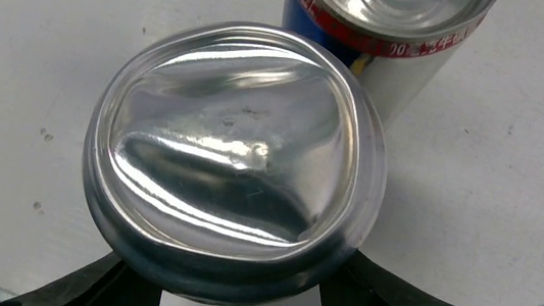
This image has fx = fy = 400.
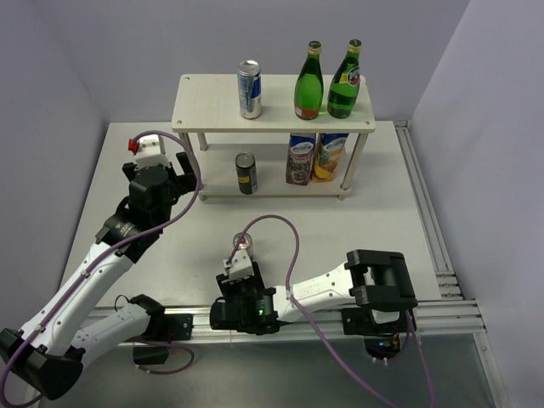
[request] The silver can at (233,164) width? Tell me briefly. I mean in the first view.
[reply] Just about 65 millimetres.
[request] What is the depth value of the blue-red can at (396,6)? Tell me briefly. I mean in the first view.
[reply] I'd say 94 millimetres.
